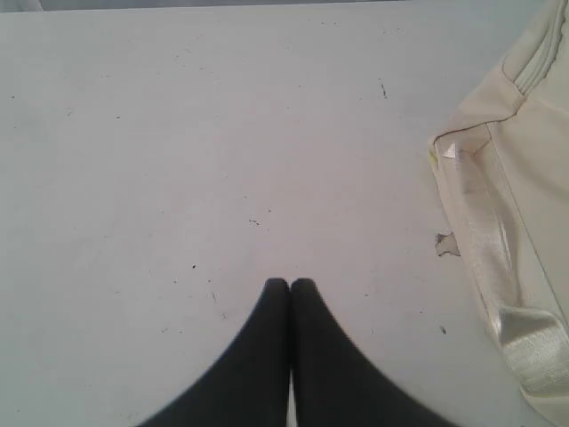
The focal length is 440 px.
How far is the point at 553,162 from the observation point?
11.21 inches

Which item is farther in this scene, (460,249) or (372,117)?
(372,117)

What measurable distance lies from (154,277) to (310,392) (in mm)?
243

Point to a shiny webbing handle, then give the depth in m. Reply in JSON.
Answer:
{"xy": [510, 268], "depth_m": 0.245}

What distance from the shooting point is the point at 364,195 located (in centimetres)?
34.5

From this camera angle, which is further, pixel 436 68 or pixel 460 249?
pixel 436 68

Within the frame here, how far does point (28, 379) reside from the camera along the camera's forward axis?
0.243 metres

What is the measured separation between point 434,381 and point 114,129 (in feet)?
1.158

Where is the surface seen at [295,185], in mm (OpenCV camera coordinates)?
(10, -7, 358)

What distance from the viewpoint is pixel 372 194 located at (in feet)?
1.135

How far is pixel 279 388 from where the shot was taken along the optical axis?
0.069m

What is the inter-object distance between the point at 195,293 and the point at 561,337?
20.3 cm

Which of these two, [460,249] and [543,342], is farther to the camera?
[460,249]

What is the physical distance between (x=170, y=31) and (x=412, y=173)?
0.413 m

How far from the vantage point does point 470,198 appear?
0.279m

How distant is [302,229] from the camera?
1.051 ft

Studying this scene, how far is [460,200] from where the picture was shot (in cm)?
29.2

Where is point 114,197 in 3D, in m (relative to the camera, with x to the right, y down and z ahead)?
(-0.136, 0.003, 0.353)
